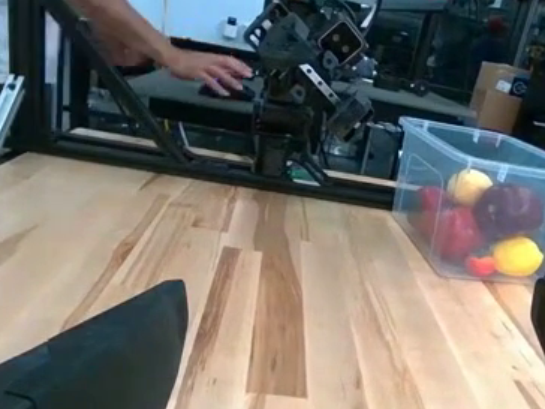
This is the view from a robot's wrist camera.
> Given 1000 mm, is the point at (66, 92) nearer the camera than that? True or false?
True.
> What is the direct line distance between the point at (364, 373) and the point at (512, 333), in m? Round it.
0.19 m.
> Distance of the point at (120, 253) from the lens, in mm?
502 mm.
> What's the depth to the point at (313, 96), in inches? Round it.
23 in.
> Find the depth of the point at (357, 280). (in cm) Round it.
52 cm.
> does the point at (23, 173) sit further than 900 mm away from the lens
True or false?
False.
